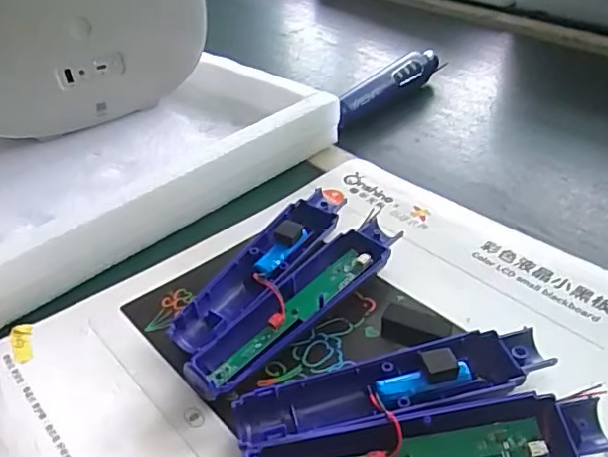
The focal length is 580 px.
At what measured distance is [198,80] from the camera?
23.85 inches

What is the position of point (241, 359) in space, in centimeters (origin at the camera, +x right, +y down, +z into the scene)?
(-3.6, 7.5, 33.3)

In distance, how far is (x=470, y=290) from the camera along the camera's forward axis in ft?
1.268

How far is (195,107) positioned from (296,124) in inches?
5.08

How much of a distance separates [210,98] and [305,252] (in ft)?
0.852

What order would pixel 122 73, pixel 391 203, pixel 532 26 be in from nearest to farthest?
pixel 391 203
pixel 122 73
pixel 532 26

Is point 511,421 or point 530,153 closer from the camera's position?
point 511,421

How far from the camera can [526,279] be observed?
15.43 inches

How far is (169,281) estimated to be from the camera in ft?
1.329

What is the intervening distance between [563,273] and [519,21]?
0.674 metres

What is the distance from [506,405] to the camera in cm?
28.7

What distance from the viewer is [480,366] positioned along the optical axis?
31.8cm

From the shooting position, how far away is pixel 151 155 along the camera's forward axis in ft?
1.636

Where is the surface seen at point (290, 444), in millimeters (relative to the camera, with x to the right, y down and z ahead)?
(-6, 104, 278)

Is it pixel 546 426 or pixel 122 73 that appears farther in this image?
pixel 122 73

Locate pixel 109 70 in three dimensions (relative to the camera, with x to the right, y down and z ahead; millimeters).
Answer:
(-178, -146, 530)

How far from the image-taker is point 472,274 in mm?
399

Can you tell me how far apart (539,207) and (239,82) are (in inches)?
12.58

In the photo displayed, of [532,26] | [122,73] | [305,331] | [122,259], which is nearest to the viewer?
[305,331]

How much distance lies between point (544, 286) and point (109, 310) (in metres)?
0.288

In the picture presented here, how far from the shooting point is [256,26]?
106.2 cm

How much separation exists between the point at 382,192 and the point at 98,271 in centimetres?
23.2

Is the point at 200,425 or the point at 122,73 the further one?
the point at 122,73
